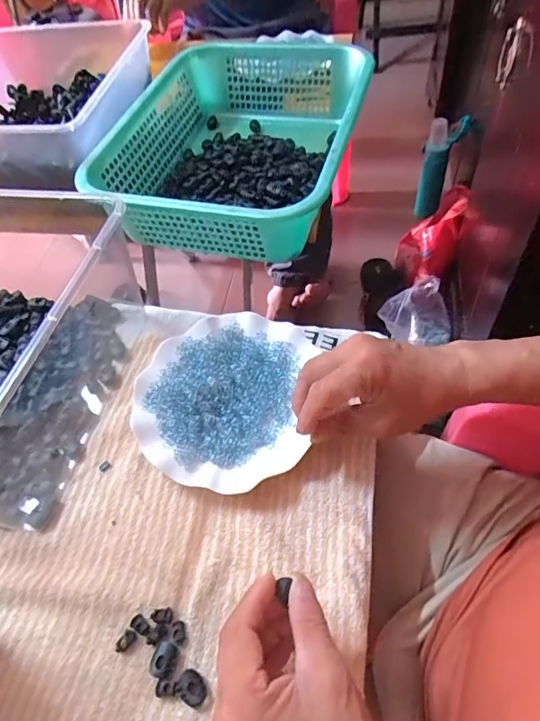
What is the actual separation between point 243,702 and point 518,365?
287 millimetres

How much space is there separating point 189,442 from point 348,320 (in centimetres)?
90.6

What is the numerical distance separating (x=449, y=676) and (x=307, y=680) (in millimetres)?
148

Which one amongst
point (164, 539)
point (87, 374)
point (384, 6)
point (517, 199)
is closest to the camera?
point (164, 539)

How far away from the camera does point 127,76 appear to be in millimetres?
661

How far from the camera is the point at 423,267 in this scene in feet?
3.343

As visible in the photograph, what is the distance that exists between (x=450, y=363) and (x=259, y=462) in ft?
0.574

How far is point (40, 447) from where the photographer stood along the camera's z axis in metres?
0.445

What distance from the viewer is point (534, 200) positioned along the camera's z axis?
1.085 meters

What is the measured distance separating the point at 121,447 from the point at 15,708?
20.2 cm

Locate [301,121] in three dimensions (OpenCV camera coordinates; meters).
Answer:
(0.049, -0.371, 0.732)

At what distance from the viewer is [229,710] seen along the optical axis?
0.795ft

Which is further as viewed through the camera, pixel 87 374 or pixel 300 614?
pixel 87 374

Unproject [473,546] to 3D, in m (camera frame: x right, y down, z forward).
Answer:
(0.178, 0.162, 0.411)

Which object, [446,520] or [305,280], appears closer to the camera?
[446,520]

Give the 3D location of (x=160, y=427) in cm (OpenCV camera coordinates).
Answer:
(-9.9, 6.0, 42.6)

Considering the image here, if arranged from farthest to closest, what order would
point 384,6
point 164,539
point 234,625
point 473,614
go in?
point 384,6 > point 164,539 > point 473,614 > point 234,625

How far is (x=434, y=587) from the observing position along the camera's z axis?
0.413 m

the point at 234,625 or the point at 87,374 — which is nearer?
the point at 234,625

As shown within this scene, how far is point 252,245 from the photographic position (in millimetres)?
540

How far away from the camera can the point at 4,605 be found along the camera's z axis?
1.228 ft

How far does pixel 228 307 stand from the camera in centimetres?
129.0
